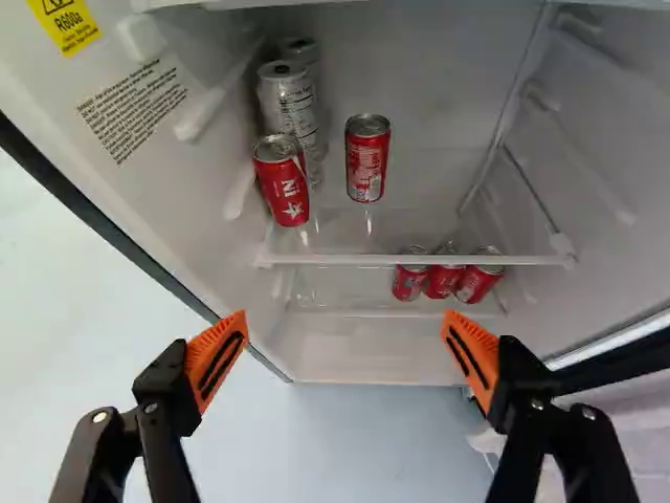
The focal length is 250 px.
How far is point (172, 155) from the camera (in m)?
0.17
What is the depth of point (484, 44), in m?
0.34
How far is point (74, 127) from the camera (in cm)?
11.1
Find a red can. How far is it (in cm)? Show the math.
Location: (367, 162)
Opposite edges: (345, 158), (387, 158)
Size in the image = 387 − 345 = 42 px
True size ≈ 5.3 cm
Depth = focal length × true size / size in the image = 250 × 5.3 / 42 = 31.5 cm
